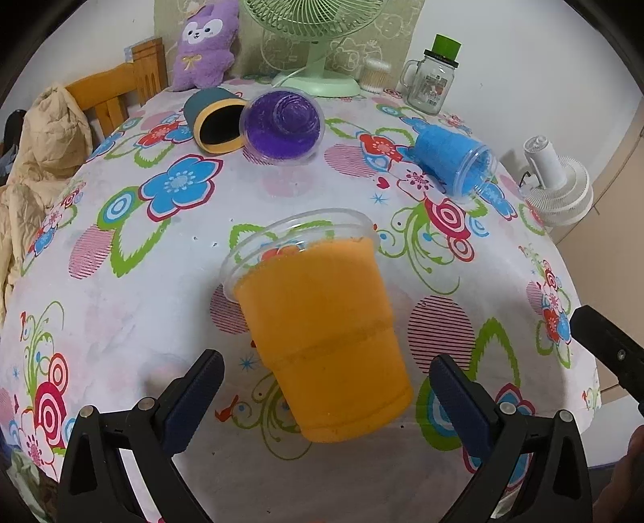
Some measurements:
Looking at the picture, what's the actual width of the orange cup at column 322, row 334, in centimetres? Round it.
6

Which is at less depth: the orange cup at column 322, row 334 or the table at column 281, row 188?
orange cup

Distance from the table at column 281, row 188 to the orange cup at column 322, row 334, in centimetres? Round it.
16

